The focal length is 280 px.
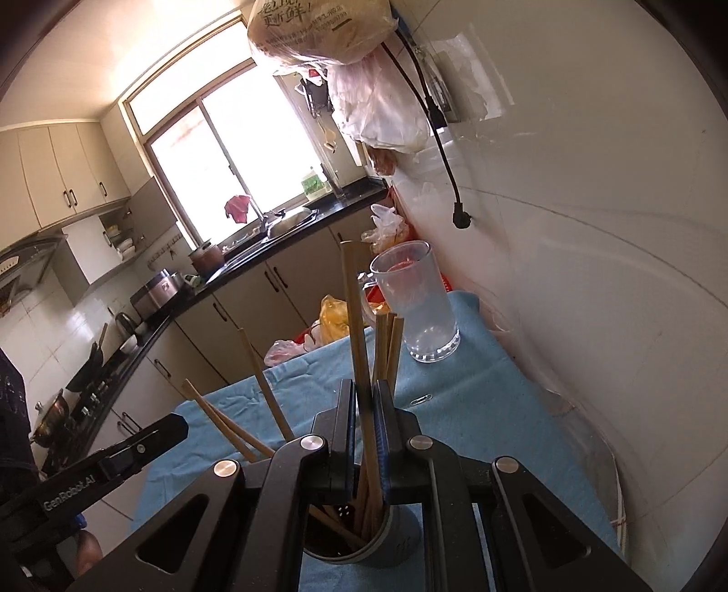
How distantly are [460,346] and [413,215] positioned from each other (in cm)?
77.3

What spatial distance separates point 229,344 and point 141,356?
57.0cm

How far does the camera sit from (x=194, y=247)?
5.883 feet

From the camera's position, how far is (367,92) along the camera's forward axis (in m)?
0.419

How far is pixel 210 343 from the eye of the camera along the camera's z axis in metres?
1.548

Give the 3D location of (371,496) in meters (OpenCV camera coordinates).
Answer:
(0.008, 0.118, 0.154)

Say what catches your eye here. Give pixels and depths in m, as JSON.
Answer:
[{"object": "grey holder cup", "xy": [364, 537], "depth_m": 0.156}]

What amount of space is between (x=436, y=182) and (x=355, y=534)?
677 millimetres

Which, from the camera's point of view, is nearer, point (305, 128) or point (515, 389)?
point (515, 389)

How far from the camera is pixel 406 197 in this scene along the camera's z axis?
96.8 cm

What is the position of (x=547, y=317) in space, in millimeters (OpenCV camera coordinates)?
(302, 4, 376)

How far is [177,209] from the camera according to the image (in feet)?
5.480

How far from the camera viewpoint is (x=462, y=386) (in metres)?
0.320

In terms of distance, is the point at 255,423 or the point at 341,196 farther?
the point at 341,196

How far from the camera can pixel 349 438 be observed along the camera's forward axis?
0.082 meters

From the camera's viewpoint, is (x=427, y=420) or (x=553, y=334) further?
(x=553, y=334)

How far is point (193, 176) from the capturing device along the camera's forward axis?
5.266 ft

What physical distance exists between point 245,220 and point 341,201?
2.042 ft
